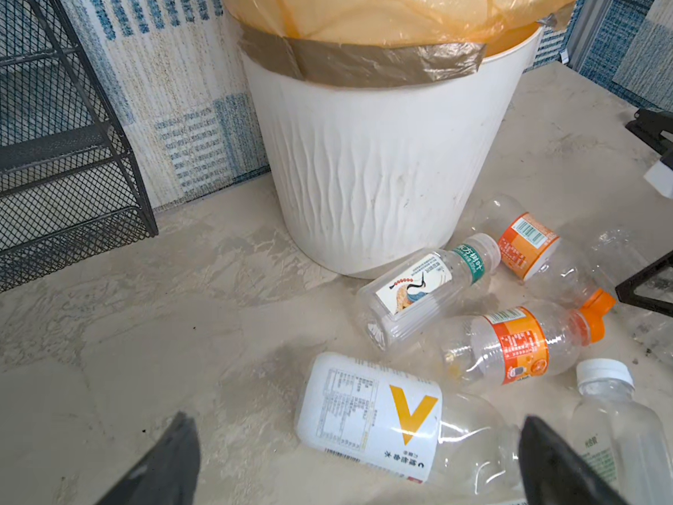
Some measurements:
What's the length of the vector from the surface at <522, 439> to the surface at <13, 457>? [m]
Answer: About 0.403 metres
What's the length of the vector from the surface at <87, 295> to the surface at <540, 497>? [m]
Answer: About 0.450 metres
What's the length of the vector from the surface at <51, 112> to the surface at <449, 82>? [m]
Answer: About 0.373 metres
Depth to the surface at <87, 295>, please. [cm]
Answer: About 42.1 centimetres
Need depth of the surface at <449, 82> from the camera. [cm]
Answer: About 22.8 centimetres
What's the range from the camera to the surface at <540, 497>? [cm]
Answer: About 9.0 centimetres
